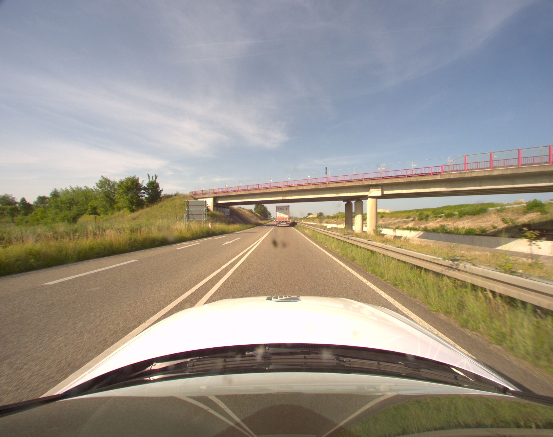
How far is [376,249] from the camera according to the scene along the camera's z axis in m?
6.71

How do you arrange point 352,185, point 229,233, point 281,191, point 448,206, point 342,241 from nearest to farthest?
point 342,241
point 229,233
point 352,185
point 281,191
point 448,206

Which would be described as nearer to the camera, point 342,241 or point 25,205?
point 342,241

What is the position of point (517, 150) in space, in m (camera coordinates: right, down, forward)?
(23.59, -6.52, 20.58)

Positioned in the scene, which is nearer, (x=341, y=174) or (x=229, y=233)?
(x=229, y=233)

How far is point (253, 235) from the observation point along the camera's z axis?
20076mm

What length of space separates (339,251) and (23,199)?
117 m

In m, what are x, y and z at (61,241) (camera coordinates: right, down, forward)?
(-8.84, 0.95, 8.37)

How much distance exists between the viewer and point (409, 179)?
25.1 metres

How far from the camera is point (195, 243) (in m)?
13.6

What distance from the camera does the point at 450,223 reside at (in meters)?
54.0

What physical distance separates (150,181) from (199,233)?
105 feet

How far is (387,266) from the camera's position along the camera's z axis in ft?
18.8

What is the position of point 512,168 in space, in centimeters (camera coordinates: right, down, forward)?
(2313, -479, 2062)

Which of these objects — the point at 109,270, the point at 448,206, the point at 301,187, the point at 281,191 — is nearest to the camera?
the point at 109,270

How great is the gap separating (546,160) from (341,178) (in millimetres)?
19293

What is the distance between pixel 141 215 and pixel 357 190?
37.0 m

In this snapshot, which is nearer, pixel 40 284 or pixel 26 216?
pixel 40 284

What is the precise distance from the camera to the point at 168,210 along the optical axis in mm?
36528

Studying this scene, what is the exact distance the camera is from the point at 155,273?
6057 mm

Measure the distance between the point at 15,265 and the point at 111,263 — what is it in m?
2.46

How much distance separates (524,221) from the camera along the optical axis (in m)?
36.2

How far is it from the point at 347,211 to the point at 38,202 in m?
104
